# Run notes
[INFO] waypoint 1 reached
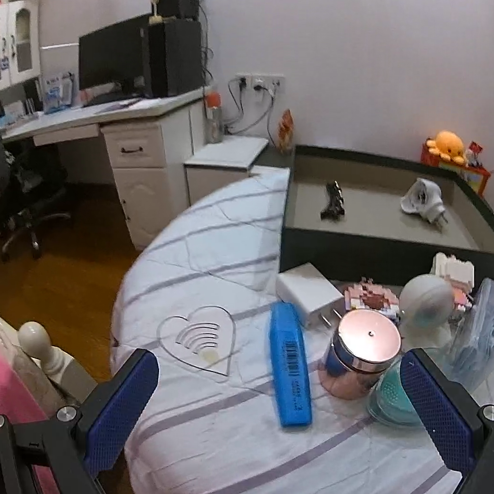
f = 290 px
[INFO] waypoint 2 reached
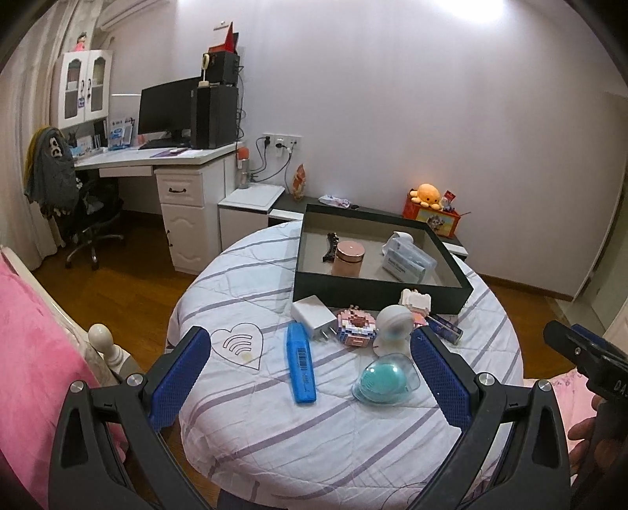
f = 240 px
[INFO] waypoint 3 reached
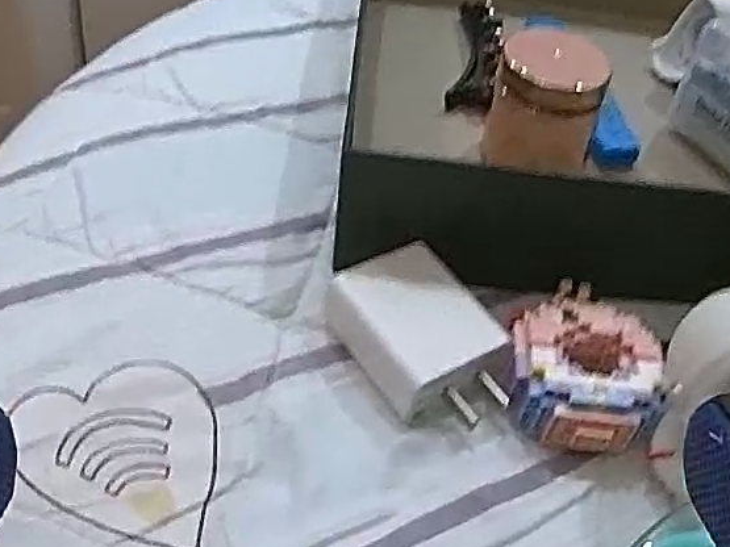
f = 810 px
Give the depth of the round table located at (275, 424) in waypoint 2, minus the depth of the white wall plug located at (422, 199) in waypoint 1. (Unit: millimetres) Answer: -180 millimetres
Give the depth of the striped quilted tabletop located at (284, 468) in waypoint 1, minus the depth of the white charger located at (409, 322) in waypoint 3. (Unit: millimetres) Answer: -95 millimetres
